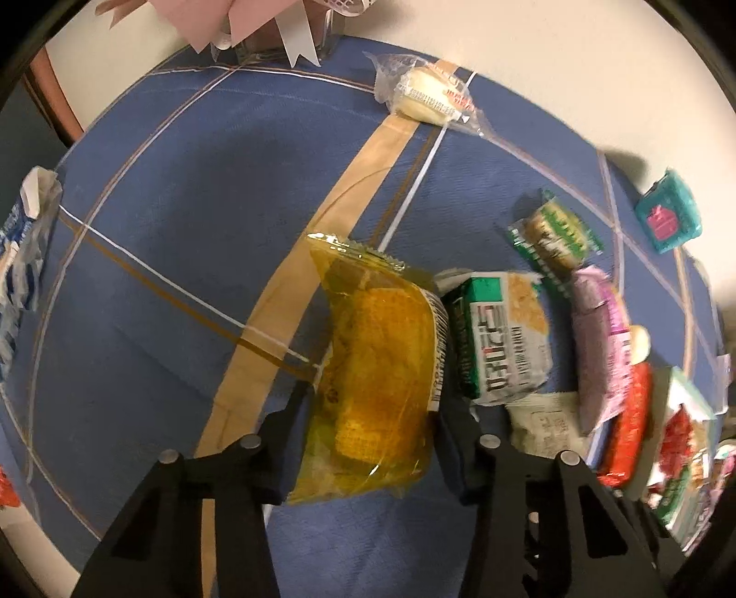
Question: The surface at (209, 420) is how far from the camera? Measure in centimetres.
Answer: Approx. 12.2 cm.

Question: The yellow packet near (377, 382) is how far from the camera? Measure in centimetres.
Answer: Approx. 9.7 cm.

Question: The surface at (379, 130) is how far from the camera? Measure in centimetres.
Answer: Approx. 17.8 cm.

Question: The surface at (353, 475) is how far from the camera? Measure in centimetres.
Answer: Approx. 9.2 cm.

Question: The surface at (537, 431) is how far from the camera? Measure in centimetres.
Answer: Approx. 12.6 cm.

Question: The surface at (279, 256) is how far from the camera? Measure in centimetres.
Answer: Approx. 14.6 cm.

